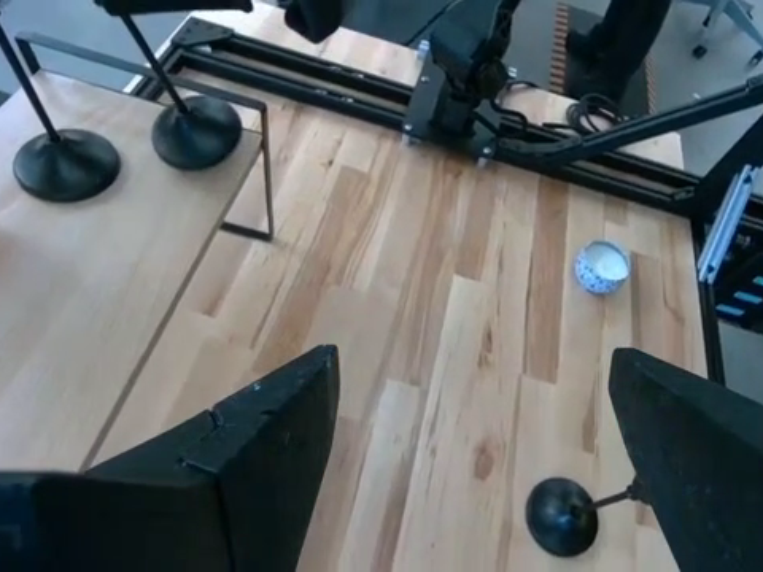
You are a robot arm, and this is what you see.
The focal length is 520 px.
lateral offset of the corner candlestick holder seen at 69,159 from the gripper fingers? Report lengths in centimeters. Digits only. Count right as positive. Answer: -27.9
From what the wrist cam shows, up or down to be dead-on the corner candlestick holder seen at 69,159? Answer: up
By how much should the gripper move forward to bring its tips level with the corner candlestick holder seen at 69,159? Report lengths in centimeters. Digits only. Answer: 29.0
